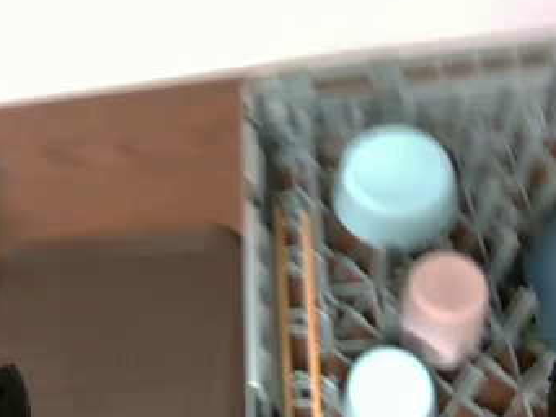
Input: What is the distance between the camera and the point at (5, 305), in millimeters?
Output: 567 mm
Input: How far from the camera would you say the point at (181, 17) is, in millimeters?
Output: 636 mm
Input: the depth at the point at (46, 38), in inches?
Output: 25.9 in
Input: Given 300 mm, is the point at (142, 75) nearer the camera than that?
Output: no
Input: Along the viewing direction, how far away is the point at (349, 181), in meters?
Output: 0.478 m
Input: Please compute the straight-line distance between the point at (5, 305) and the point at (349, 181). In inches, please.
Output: 15.4 in
